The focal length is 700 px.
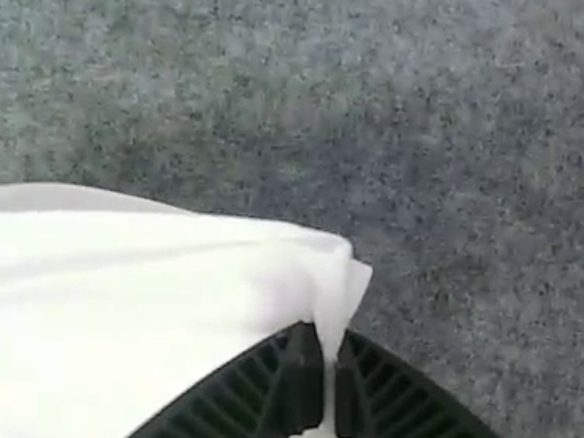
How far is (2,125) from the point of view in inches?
8.30

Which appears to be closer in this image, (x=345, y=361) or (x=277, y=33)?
(x=345, y=361)

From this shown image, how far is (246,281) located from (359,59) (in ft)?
0.28

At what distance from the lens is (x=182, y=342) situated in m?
0.17

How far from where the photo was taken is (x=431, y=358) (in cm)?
20.9

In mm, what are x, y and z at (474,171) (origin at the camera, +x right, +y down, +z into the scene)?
(56, -15, 210)

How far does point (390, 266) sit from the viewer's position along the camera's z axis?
8.25 inches

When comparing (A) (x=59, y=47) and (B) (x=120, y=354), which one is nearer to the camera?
(B) (x=120, y=354)

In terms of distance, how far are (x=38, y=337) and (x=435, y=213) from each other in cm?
11.3

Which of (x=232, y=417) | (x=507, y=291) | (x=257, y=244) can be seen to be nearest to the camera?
(x=232, y=417)

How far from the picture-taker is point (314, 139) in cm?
21.0

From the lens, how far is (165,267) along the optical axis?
0.16 meters

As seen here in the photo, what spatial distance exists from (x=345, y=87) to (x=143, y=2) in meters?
0.06

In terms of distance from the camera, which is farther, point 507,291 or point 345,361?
point 507,291

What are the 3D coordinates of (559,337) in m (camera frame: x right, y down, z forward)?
(0.083, 0.037, 0.209)

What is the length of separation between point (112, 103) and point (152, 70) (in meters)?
0.01

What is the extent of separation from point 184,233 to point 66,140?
0.223 ft

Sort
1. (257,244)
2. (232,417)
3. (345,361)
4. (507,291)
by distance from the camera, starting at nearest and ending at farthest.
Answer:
(232,417) → (345,361) → (257,244) → (507,291)

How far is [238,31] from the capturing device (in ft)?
0.69

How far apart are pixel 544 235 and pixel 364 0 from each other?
0.09 m

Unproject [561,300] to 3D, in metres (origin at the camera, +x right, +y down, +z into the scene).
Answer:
(0.083, 0.025, 0.209)

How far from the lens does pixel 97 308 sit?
6.60 inches

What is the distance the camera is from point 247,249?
160mm
